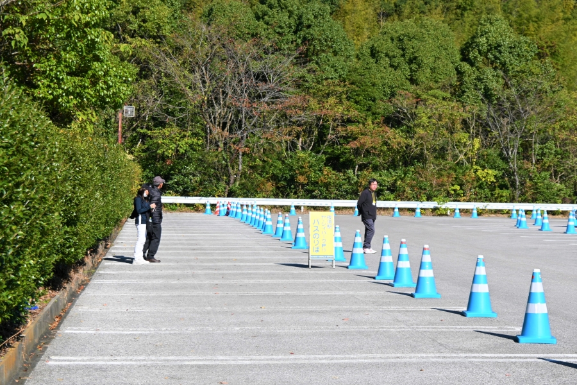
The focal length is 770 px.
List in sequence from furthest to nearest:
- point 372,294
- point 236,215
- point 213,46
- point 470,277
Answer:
point 213,46 → point 236,215 → point 470,277 → point 372,294

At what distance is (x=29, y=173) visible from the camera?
7305 mm

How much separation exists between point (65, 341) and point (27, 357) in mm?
918

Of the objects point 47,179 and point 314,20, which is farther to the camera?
point 314,20

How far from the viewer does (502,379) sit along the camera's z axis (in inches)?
275

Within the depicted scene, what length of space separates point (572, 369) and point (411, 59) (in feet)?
186

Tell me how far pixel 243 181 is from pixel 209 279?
35658 millimetres

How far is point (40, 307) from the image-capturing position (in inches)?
404

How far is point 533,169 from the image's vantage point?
53.2m

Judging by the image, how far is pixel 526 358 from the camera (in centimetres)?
790

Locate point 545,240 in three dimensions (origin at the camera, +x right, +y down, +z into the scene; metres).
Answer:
(8.63, 1.61, 25.97)

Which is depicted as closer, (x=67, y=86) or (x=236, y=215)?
(x=67, y=86)

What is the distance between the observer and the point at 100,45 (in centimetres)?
2189

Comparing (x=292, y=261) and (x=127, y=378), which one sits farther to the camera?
(x=292, y=261)

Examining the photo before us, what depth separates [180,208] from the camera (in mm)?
46812

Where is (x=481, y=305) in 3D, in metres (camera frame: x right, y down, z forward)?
(2.62, 1.53, 10.47)

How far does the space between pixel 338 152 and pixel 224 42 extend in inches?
433

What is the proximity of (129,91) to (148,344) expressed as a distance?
17.0 m

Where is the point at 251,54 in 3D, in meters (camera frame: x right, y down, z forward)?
(-2.42, -9.02, 50.69)

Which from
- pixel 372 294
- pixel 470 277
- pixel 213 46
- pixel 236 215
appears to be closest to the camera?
pixel 372 294

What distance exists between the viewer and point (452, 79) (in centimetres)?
6141

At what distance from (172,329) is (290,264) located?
7948 millimetres

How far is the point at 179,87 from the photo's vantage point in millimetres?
50375
